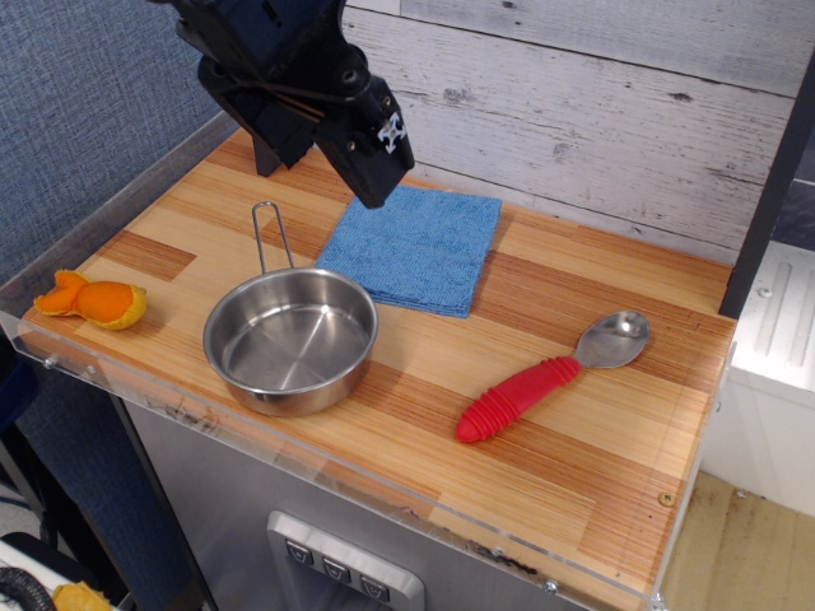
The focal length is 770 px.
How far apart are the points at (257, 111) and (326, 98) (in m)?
0.062
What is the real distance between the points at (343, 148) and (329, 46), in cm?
3.2
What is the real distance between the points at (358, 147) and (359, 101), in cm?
2.2
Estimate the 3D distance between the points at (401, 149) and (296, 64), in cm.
5.5
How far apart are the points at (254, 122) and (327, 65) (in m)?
0.072
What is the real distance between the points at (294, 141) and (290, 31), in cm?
7.5
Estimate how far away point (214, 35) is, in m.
0.248
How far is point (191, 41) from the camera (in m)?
0.284
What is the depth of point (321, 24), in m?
0.256
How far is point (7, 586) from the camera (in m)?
0.261
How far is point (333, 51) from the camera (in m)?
0.247
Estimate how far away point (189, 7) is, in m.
0.240
